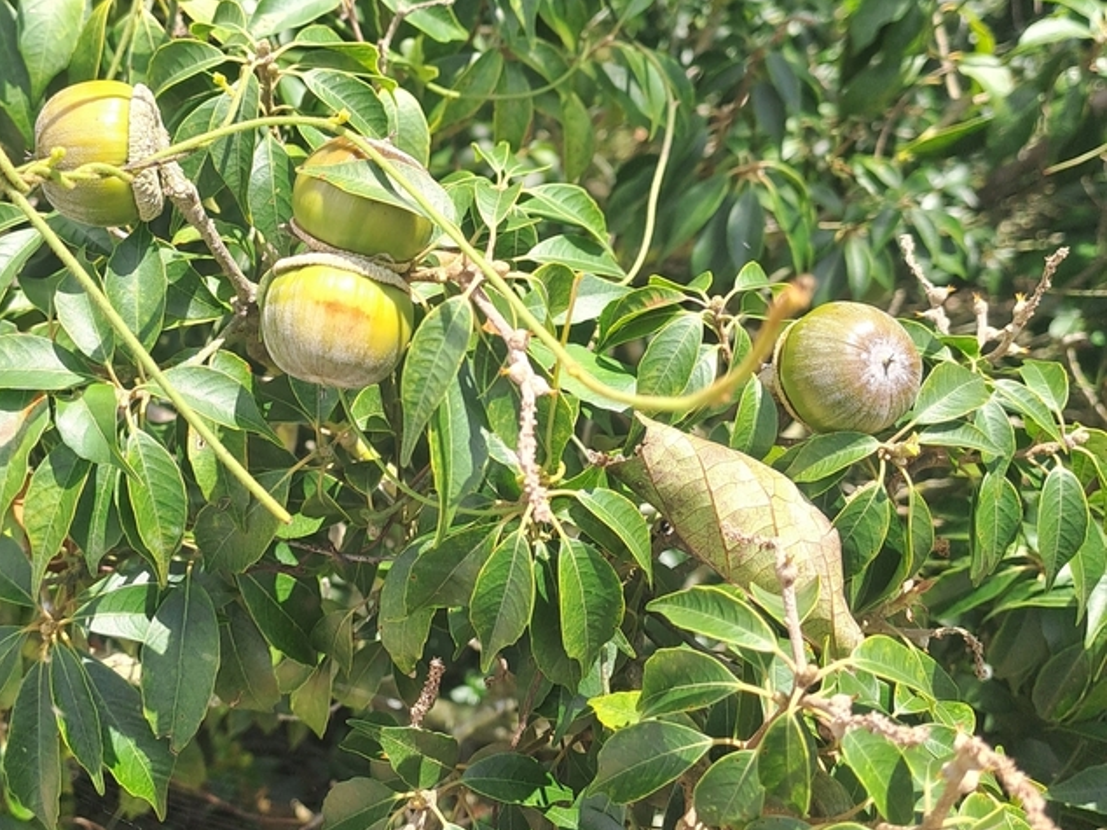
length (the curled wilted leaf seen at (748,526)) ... 58 millimeters
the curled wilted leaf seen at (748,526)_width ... 23 millimeters
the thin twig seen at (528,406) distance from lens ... 286 millimeters
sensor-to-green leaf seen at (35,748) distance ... 348 millimeters
